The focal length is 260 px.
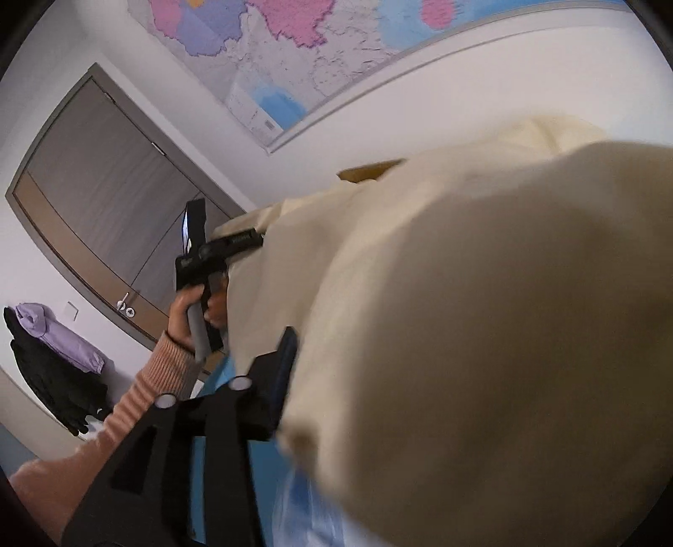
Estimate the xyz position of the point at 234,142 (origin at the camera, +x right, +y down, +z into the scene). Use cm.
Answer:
(-27.6, -35.4, 58.8)

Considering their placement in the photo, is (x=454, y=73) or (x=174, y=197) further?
(x=174, y=197)

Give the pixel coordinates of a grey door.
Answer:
[105, 202]

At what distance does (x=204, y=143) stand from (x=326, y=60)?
732 mm

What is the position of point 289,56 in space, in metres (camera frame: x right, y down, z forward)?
(-0.062, -0.275, 0.236)

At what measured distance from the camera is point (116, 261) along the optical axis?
97.9 cm

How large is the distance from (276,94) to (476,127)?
0.30 meters

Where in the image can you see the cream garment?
(484, 316)

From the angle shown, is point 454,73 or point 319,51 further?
point 319,51

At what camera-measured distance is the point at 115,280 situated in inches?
39.31

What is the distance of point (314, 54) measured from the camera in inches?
8.54

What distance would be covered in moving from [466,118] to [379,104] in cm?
10.2

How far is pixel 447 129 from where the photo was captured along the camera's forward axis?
0.22 meters

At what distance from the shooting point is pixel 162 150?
0.88 m

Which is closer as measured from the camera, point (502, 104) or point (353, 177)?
point (502, 104)

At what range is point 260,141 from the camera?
50.4cm

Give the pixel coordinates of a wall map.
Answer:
[274, 46]

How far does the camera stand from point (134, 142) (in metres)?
0.85

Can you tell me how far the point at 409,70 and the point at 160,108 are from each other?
3.546 feet

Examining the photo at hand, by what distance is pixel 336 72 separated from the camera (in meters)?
0.23
